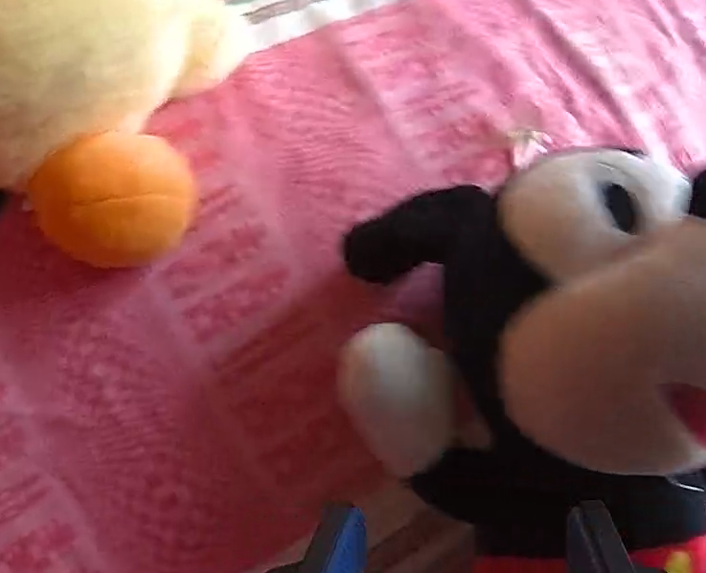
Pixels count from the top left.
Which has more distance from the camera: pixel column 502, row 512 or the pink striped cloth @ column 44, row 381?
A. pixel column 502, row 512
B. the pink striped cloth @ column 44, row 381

B

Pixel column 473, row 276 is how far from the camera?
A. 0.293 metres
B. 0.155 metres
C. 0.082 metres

B

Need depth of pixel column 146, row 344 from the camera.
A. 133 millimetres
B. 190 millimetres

B

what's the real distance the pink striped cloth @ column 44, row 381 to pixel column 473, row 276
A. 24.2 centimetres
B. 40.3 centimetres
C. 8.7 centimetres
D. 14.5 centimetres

D

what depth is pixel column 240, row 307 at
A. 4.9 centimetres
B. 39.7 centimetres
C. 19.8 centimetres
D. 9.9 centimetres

C

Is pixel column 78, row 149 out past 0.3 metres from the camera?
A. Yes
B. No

B

